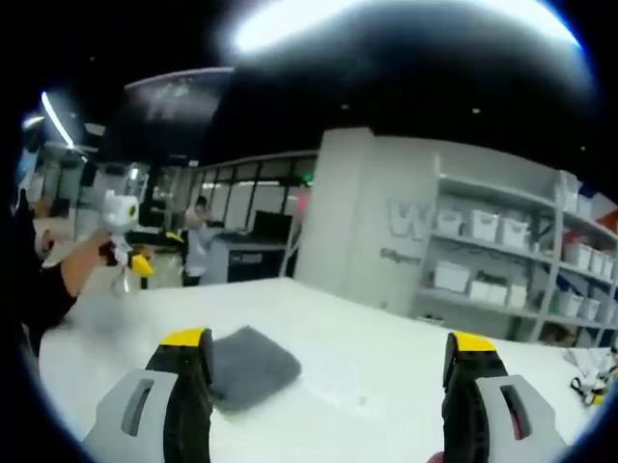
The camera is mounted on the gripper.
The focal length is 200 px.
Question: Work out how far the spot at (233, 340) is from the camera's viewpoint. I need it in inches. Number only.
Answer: 15

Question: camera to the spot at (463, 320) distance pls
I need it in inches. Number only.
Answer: 86

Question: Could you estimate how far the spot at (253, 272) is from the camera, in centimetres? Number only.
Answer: 265

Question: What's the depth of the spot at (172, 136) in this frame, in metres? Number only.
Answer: 0.45

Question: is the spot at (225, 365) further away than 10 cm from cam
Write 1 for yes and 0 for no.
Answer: 1

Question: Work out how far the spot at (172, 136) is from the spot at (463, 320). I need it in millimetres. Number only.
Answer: 3328

